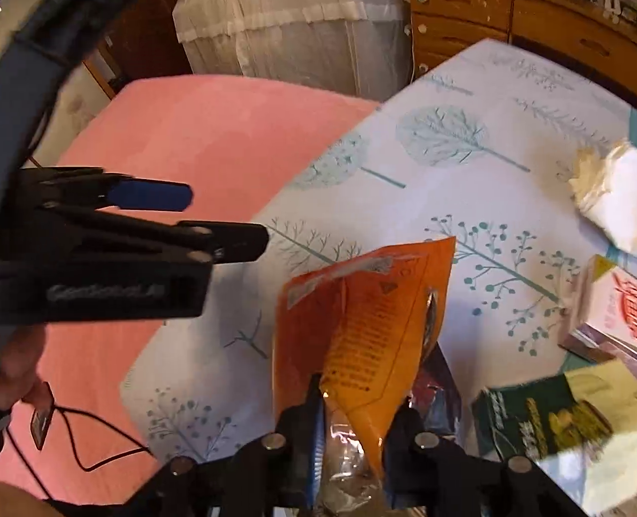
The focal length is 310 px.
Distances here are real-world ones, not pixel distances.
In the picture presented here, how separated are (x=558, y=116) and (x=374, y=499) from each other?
0.37 meters

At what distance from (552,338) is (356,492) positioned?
14.4 centimetres

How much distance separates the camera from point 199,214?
460 millimetres

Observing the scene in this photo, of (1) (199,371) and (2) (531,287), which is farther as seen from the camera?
(1) (199,371)

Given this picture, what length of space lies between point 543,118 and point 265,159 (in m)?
0.40

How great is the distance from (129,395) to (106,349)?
279mm

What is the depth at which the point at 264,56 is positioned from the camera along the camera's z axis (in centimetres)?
118.3

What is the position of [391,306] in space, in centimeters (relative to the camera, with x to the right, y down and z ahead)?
(2.9, 1.9, 12.0)

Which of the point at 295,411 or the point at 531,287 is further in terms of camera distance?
the point at 531,287

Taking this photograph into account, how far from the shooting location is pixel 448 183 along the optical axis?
0.21 metres

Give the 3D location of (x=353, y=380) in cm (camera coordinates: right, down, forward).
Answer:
(1.2, 4.1, 9.8)

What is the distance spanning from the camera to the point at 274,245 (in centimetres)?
22.2

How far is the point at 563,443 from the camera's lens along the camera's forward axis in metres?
0.08

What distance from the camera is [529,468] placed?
0.05 meters

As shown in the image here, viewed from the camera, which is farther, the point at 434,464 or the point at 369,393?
the point at 369,393

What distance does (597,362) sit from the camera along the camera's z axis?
0.12 meters

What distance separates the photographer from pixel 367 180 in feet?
0.76

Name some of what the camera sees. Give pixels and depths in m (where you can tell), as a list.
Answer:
- tree-print tablecloth [448, 197]: 0.206 m
- white crumpled paper [624, 202]
- green box [548, 418]: 0.091 m
- orange foil pouch [373, 328]: 0.114 m
- cable [91, 438]
